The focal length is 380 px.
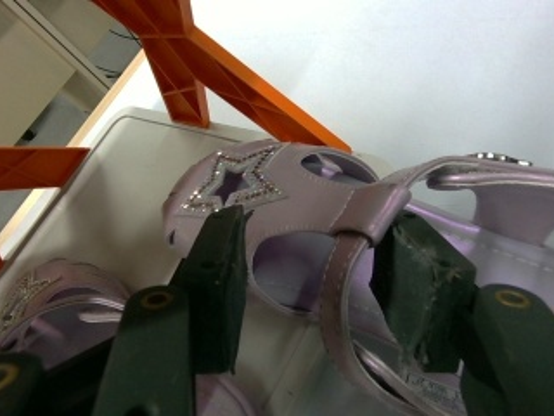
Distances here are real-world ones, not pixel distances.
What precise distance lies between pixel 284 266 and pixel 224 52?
0.10 metres

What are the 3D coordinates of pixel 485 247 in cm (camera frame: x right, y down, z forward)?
(6.2, 1.2, 11.0)

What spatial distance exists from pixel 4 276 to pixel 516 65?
0.36 m

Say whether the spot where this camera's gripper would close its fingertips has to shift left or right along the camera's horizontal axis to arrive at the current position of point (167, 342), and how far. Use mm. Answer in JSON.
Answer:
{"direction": "left", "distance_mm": 27}

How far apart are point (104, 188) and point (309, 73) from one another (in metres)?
0.17

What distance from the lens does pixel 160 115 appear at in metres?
0.29

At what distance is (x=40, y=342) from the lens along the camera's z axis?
6.47 inches

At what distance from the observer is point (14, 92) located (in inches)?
53.74

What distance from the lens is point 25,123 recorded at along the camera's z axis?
4.663 feet

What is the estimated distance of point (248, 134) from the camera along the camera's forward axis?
229mm

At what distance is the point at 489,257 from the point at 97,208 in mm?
248

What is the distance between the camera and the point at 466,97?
18.6 cm

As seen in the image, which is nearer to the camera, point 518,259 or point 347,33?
point 518,259

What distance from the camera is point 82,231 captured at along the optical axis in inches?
10.36

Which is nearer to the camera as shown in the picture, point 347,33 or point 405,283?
point 405,283

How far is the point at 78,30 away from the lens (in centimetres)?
148.8

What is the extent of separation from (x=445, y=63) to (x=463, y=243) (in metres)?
0.13

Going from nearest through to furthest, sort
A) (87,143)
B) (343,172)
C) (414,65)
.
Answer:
(343,172), (414,65), (87,143)

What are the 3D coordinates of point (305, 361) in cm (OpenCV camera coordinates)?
(1.1, 6.1, 15.0)

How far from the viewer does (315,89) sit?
0.24m

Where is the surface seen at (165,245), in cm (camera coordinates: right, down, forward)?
(-6.5, 2.2, 22.0)

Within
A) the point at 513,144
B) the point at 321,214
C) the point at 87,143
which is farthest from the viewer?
the point at 87,143

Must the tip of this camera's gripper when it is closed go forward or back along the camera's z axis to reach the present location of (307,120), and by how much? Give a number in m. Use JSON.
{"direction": "forward", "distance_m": 0.062}

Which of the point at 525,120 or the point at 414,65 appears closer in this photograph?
the point at 525,120

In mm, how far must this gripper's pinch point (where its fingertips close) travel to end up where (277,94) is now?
83

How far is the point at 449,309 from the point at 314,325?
92 mm

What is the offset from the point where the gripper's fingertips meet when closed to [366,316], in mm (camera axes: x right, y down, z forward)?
(18, 27, 6)
